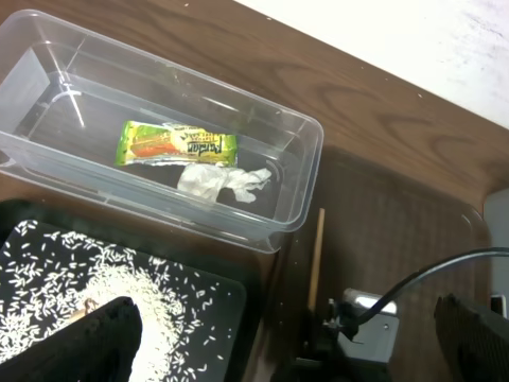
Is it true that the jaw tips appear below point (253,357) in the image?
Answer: no
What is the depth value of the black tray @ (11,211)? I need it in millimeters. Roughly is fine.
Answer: 345 mm
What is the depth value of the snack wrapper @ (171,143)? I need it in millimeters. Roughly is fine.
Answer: 409 mm
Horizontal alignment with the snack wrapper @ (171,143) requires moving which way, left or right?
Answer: left
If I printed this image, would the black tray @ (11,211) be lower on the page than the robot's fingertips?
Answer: no
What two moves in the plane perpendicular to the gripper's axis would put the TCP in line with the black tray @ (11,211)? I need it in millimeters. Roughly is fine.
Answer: left: 278 mm, down: 98 mm
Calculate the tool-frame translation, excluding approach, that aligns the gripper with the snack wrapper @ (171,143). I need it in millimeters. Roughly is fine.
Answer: left: 136 mm, down: 57 mm
